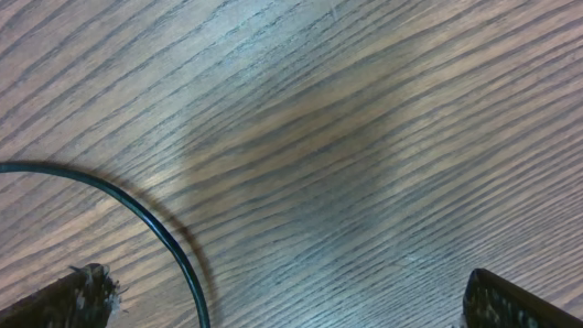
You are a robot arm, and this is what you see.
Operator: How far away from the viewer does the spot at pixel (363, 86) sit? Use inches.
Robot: 6.7 inches
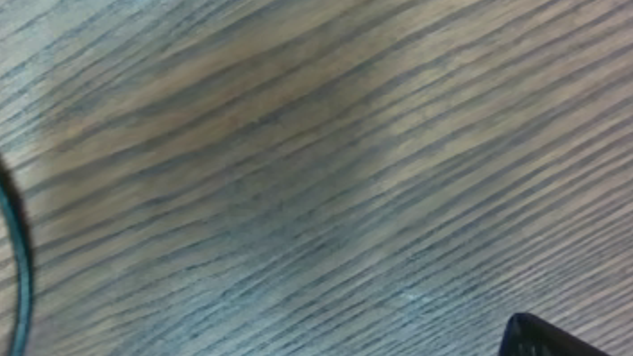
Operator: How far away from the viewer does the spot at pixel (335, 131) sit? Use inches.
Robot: 7.1 inches
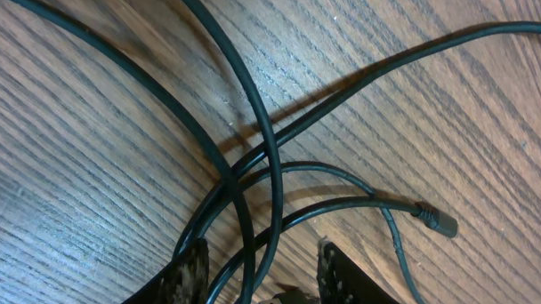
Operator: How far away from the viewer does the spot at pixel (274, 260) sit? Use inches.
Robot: 5.4 inches
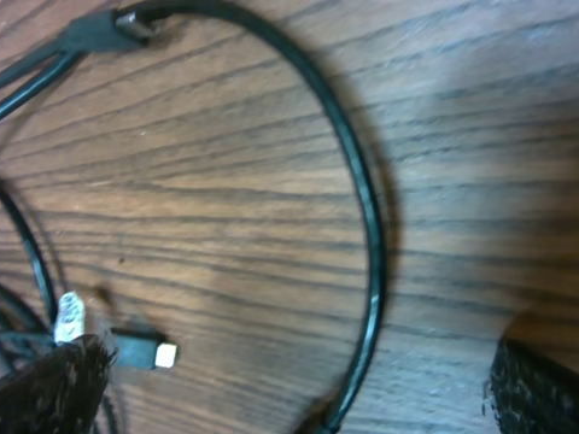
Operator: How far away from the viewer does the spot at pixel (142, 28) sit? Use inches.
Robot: 4.6 inches
